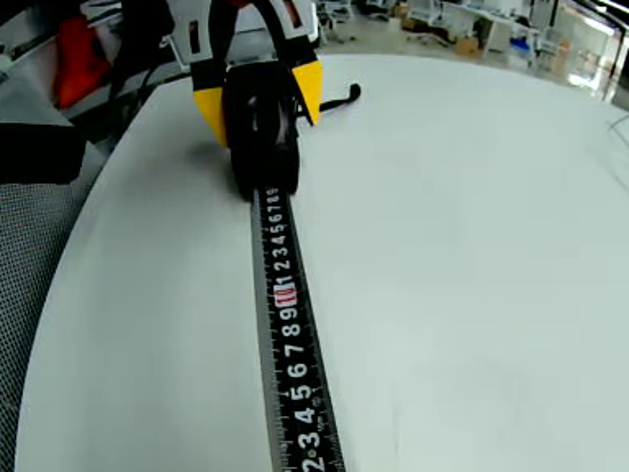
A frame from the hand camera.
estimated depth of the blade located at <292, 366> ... 0.142 m
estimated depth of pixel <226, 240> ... 0.213 m
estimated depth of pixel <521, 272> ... 0.185 m
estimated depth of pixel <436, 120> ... 0.329 m
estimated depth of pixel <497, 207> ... 0.229 m
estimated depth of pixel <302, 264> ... 0.188 m
